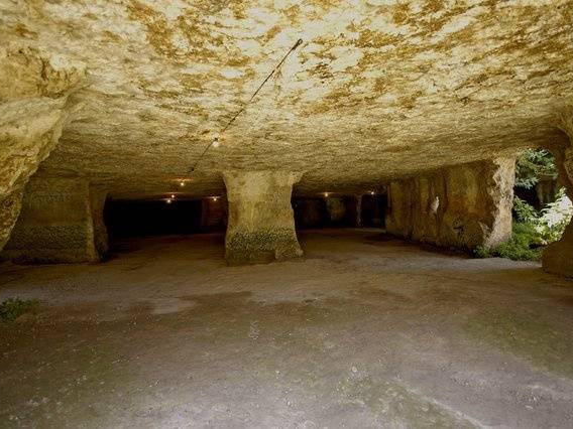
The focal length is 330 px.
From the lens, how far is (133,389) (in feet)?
9.82

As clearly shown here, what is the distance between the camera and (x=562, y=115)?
199 inches

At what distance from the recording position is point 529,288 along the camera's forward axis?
19.4ft

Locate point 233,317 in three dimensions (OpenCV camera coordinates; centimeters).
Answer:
(-81, 156, 489)

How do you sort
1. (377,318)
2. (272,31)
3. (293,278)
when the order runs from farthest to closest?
1. (293,278)
2. (377,318)
3. (272,31)

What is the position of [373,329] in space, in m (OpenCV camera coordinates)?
(1.13, 1.50, 4.28)

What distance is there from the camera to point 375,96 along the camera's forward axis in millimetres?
4009

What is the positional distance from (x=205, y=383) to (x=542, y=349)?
11.8ft

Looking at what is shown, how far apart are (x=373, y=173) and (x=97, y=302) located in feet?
29.1

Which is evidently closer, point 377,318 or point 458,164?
point 377,318

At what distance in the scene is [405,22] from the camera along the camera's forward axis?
256 cm

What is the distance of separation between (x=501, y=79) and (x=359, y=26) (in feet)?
7.03

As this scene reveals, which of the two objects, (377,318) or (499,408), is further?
(377,318)

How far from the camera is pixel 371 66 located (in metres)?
3.24

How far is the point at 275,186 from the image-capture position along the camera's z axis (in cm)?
956

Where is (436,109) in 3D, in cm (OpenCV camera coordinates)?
(209, -147, 463)

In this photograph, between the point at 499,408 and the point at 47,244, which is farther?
the point at 47,244

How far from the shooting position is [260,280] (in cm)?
725

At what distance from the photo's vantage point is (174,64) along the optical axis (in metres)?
2.98

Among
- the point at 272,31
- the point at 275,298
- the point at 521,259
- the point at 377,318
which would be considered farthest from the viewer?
the point at 521,259

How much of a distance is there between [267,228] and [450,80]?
6808 millimetres

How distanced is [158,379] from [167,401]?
0.42 metres

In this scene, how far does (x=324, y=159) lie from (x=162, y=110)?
4.63m
